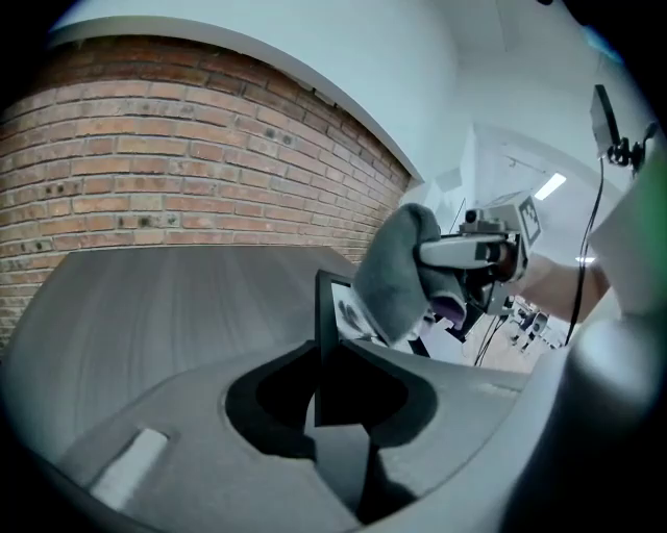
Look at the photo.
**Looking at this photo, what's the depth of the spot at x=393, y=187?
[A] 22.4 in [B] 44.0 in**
[B]

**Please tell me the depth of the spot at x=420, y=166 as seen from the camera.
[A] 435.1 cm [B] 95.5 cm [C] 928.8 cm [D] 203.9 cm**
[B]

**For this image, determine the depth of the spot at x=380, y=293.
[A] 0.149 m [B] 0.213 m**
[A]

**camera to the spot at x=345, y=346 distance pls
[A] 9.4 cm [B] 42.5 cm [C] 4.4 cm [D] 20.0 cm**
[A]

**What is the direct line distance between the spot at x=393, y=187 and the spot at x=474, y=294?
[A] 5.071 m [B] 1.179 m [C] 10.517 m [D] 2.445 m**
[B]

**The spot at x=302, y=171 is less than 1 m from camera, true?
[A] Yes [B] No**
[A]

